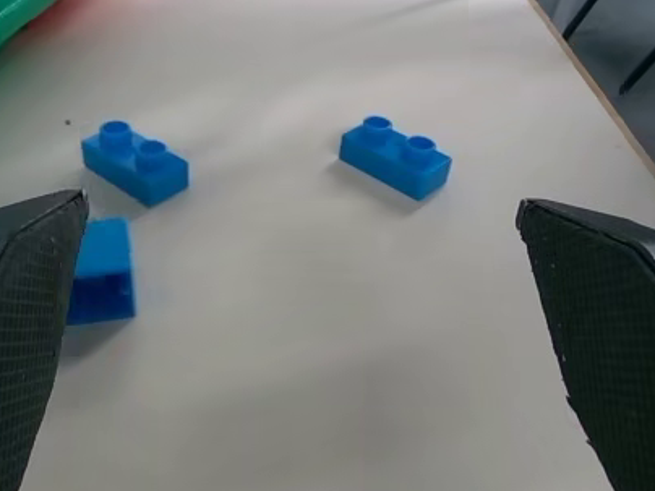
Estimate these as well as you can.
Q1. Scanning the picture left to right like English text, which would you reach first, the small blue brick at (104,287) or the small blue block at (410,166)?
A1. the small blue brick

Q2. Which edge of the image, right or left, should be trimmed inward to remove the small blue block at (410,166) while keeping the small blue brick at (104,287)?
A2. right

